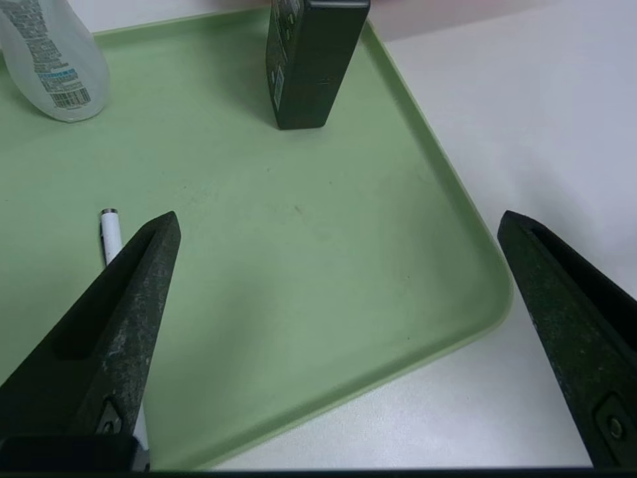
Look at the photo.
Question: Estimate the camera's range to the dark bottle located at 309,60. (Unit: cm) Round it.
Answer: 23 centimetres

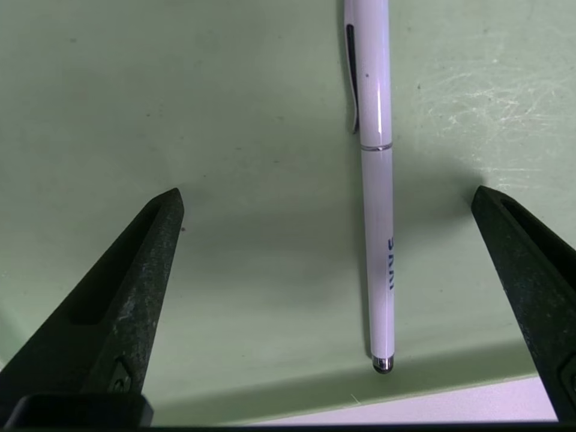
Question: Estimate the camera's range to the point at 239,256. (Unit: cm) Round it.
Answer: 14 centimetres

